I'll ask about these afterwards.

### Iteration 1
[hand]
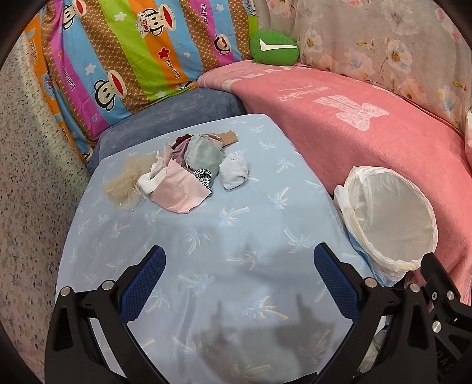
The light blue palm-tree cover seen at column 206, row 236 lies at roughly 29.6 centimetres from the camera.
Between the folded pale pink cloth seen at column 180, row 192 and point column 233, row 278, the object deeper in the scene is the folded pale pink cloth seen at column 180, row 192.
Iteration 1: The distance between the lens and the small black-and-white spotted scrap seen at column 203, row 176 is 36.2 centimetres.
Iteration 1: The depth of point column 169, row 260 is 27.2 centimetres.

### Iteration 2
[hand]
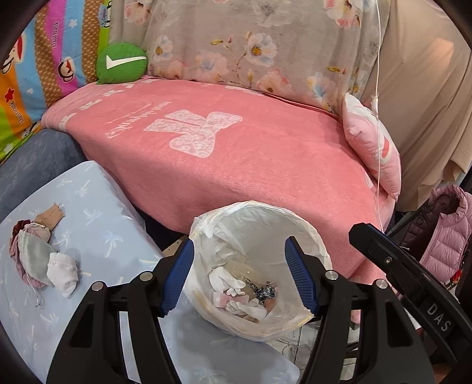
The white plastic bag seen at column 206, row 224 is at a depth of 30.0 centimetres.
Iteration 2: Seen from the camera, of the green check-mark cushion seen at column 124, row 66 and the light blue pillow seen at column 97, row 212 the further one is the green check-mark cushion.
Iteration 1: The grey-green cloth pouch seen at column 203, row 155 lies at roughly 38.3 centimetres from the camera.
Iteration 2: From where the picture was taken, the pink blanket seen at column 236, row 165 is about 38.9 centimetres away.
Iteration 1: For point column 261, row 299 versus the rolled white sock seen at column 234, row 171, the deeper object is the rolled white sock seen at column 234, row 171.
